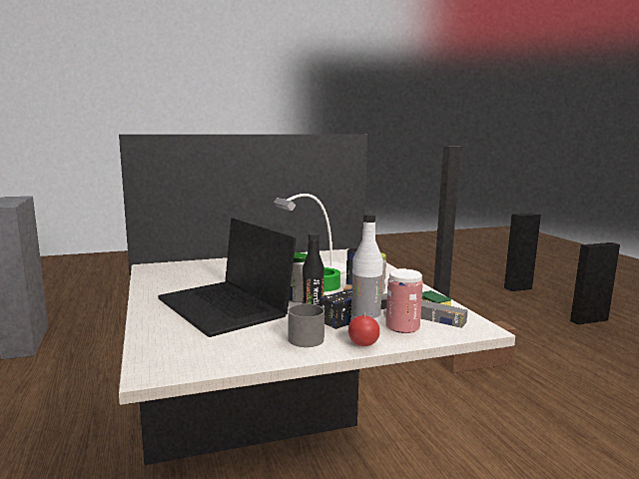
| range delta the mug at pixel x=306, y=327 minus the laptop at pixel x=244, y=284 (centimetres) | -36 |
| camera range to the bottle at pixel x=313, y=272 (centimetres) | 131 |
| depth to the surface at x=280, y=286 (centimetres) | 136 |
